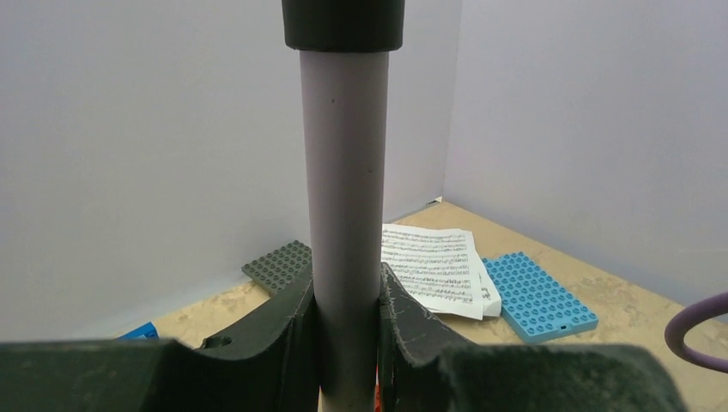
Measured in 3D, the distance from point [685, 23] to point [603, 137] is 191 mm.
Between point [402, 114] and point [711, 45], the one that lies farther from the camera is point [402, 114].
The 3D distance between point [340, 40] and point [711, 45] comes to 687 mm.
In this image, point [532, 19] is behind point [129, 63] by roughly 232 mm.
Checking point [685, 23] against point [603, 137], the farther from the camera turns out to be point [603, 137].
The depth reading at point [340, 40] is 73 mm.
